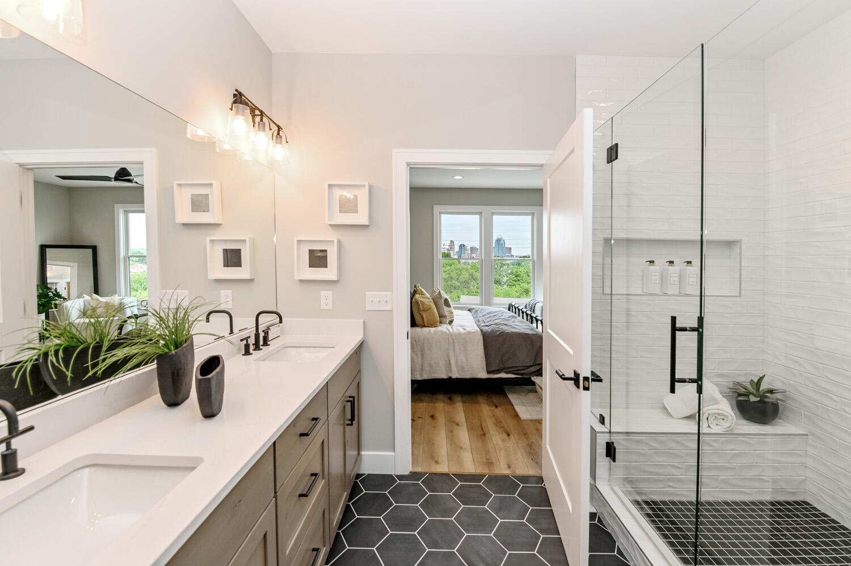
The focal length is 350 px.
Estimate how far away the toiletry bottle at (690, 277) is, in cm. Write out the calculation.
Opposite edges: (689, 260), (689, 294)
True size ≈ 22.2 cm
Apparent size = 294 − 260 = 34 px
Depth = focal length × true size / apparent size = 350 × 22.2 / 34 = 228.5 cm
